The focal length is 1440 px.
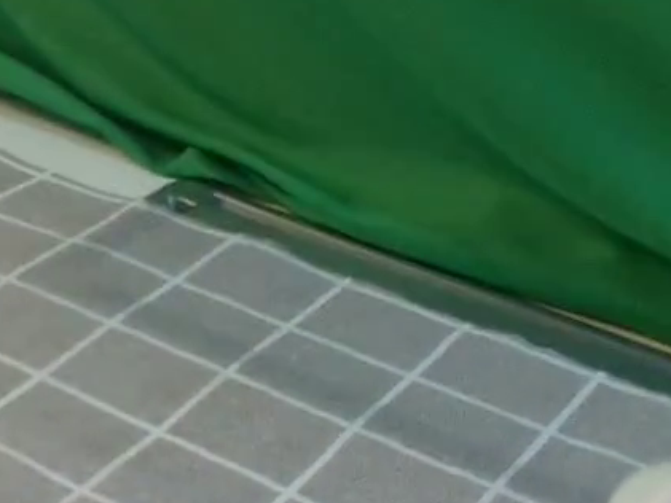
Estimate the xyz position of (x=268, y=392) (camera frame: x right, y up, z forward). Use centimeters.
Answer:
(-2.1, -4.6, 46.7)

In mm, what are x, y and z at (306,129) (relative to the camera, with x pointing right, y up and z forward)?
(-12, 48, 581)

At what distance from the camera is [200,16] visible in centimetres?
59.0

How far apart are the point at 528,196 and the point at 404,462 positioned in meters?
0.133

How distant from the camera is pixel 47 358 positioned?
0.471 m

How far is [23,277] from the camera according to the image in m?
0.514

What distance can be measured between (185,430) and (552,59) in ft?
0.597

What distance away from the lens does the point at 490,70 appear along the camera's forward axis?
0.526 metres

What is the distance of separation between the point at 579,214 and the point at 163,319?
0.494 feet

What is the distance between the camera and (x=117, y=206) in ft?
1.869

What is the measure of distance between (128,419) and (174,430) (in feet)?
0.050

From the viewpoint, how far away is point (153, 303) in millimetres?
507

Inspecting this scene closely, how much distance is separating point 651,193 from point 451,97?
0.079 meters

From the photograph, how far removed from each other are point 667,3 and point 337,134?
13.7cm

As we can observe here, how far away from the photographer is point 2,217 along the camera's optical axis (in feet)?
1.814

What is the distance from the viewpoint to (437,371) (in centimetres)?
48.9

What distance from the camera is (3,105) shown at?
2.102ft

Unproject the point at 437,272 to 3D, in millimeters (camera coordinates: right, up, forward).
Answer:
(37, -8, 544)
